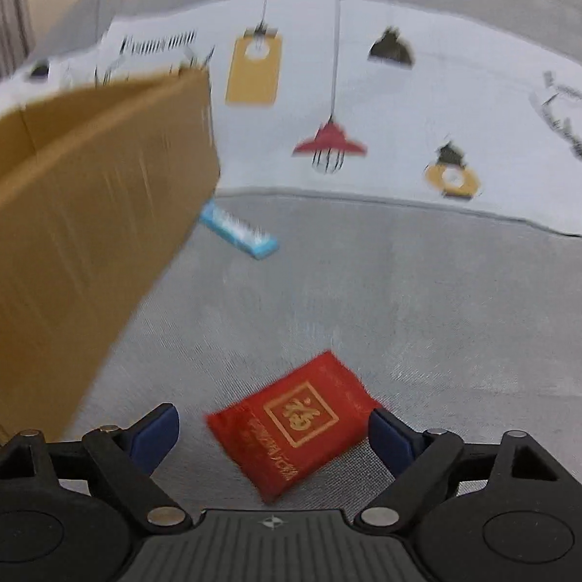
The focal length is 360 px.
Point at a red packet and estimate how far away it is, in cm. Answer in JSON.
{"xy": [297, 424], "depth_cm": 16.6}
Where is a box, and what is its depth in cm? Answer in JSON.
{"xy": [81, 194], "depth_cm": 16.1}
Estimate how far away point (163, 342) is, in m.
0.219
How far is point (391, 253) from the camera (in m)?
0.269
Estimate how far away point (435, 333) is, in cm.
21.1
